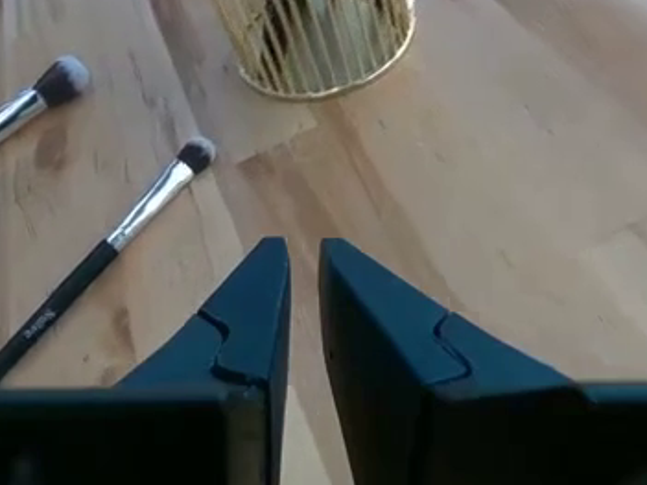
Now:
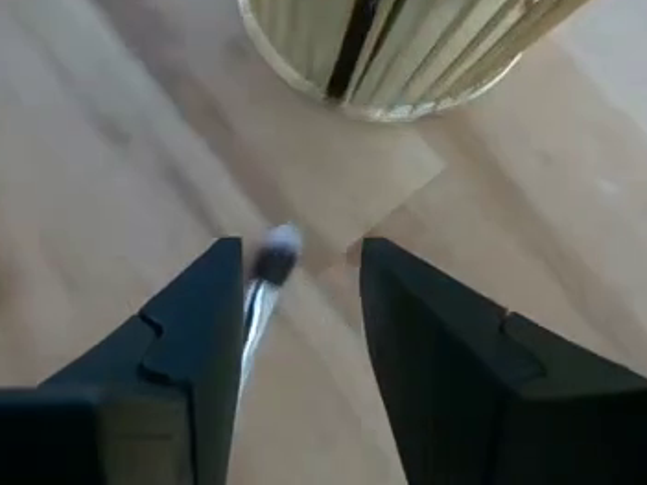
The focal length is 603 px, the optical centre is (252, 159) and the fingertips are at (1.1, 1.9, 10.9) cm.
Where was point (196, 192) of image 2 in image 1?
[175, 130]
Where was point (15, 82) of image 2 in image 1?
[116, 78]
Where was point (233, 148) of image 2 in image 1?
[203, 111]
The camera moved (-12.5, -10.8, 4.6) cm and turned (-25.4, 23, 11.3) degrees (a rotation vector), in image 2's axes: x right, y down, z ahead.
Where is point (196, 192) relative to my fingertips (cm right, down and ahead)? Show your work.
Match in image 1: (175, 130)
Lens distortion: small
Corrected for the turn = (175, 130) rotated by (25.4, -23, -11.3) degrees = (-173, -145)
Disparity in x = -173 - 196 = -369 px
Pixels from centre = -173 - 252 = -425 px
Depth = (focal length * move right - pixels from centre * move ahead) / disparity = (603 * (-12.5) - (-425) * 4.6) / (-369) = (-7537.5 - (-1955)) / (-369) = -5582.5 / (-369) = 15.1 cm
Right of the camera = (x - centre x) * depth / focal length = (196 - 252) * 15.1 / 603 = -1.4 cm
Down from the camera = (y - centre y) * depth / focal length = (192 - 159) * 15.1 / 603 = 0.8 cm
From the fingertips = (right, down, depth) - fingertips = (-1.4, 0.8, 15.1) - (1.1, 1.9, 10.9) = (-2.5, -1.1, 4.2) cm
Would closing now pinch that exact spot? no
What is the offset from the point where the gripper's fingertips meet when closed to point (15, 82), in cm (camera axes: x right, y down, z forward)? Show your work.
Match in image 1: (116, 78)
Lens distortion: small
Corrected for the turn = (116, 78) rotated by (25.4, -23, -11.3) degrees = (-302, -220)
Disparity in x = -302 - 15 = -317 px
Pixels from centre = -302 - 252 = -554 px
Depth = (focal length * move right - pixels from centre * move ahead) / disparity = (603 * (-12.5) - (-554) * 4.6) / (-317) = (-7537.5 - (-2548.4)) / (-317) = -4989.1 / (-317) = 15.7 cm
Right of the camera = (x - centre x) * depth / focal length = (15 - 252) * 15.7 / 603 = -6.2 cm
Down from the camera = (y - centre y) * depth / focal length = (82 - 159) * 15.7 / 603 = -2.0 cm
From the fingertips = (right, down, depth) - fingertips = (-6.2, -2.0, 15.7) - (1.1, 1.9, 10.9) = (-7.3, -3.9, 4.8) cm
Would closing now pinch that exact spot? no
